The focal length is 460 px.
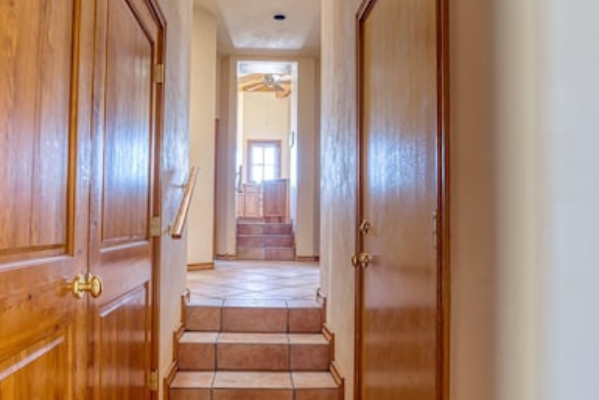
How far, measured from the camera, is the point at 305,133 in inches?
234

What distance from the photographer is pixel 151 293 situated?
2.02 meters

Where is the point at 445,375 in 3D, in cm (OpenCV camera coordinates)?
(35, 44, 119)

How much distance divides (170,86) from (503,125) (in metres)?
1.83

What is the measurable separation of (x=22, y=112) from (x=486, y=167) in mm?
947

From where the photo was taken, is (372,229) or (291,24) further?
(291,24)

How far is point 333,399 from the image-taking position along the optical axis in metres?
2.46

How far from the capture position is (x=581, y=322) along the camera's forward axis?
0.78 metres

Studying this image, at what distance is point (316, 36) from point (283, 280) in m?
2.93

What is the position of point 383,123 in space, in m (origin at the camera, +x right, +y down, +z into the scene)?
(0.31, -0.29, 1.81)

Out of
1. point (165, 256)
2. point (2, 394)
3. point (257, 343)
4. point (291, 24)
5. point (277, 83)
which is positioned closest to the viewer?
point (2, 394)

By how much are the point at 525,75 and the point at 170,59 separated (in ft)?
6.25

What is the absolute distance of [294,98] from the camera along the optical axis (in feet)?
20.4

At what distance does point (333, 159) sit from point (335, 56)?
0.60m

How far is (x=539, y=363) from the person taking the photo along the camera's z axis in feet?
2.73

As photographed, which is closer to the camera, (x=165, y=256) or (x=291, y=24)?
(x=165, y=256)

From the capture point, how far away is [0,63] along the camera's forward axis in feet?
2.52

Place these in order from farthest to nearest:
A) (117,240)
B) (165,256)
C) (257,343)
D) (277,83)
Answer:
1. (277,83)
2. (257,343)
3. (165,256)
4. (117,240)

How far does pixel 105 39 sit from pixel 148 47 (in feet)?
2.14

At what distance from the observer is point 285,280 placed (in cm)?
433

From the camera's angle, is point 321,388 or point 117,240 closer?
point 117,240

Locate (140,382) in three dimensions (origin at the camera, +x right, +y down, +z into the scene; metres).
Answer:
(-0.68, 0.77, 1.87)

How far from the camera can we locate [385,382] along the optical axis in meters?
1.73
